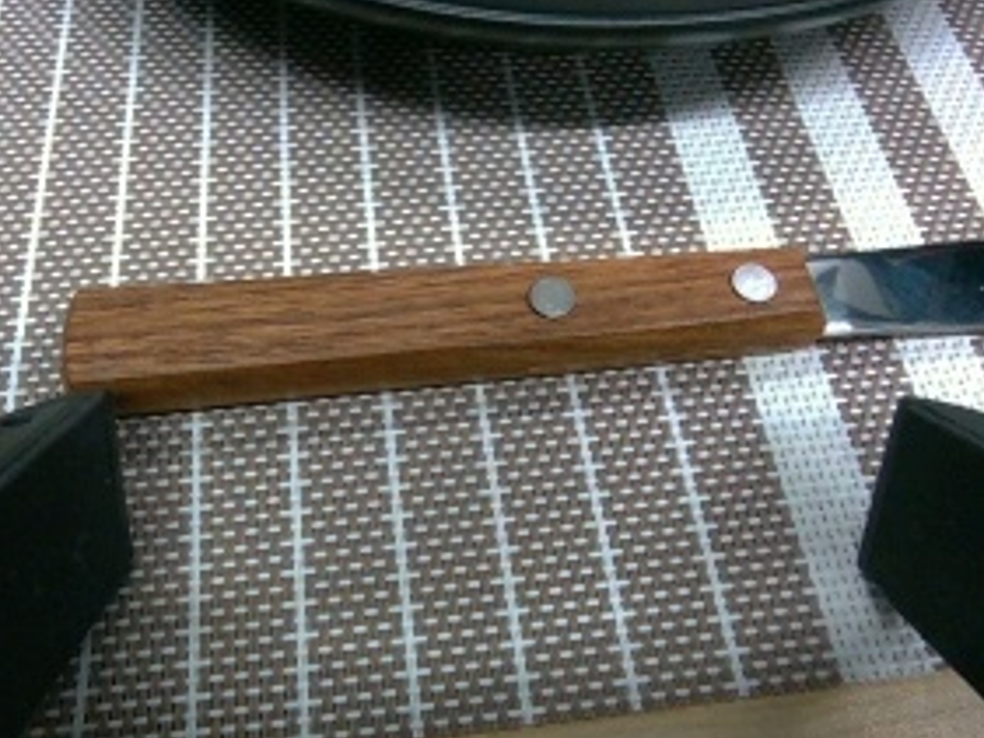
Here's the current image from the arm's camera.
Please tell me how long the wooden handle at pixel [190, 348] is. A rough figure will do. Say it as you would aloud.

ninety-seven millimetres

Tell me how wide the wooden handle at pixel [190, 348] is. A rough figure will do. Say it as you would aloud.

fifteen millimetres

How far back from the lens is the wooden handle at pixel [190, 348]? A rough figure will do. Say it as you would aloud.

ninety-five millimetres

